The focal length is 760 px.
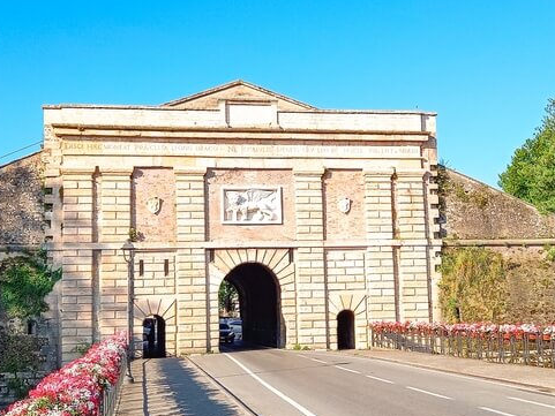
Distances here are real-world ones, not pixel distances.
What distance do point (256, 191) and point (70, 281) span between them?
9.30 m

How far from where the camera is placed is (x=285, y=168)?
36.0 m

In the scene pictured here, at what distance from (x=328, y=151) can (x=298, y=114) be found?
2290 mm

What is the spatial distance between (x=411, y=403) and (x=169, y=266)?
66.6 feet

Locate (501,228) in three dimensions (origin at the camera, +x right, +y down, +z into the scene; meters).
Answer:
(11.61, 1.08, 38.73)

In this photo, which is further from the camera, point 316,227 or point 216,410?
point 316,227

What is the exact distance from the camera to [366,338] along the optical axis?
3597cm

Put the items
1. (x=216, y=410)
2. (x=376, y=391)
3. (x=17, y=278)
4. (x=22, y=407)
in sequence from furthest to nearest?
(x=17, y=278), (x=376, y=391), (x=216, y=410), (x=22, y=407)

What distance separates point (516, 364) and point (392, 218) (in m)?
13.7

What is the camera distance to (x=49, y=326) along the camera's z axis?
108 feet

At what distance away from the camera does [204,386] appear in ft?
67.2

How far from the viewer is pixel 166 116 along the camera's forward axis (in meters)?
35.2

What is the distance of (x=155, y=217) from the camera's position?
114 ft

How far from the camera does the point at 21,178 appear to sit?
34161 millimetres

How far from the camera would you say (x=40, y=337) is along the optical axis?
32.9 meters

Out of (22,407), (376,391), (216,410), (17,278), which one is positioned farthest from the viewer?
(17,278)

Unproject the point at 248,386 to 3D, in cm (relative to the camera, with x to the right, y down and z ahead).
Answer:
(-76, 479, 2019)

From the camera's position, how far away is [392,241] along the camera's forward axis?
1436 inches

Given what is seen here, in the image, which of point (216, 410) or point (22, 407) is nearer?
point (22, 407)

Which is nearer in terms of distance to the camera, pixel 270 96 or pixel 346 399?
pixel 346 399

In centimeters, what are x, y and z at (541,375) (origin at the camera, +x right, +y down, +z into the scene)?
(721, 457, 2030)

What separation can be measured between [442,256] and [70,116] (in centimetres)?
1891

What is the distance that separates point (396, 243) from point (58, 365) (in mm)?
16437
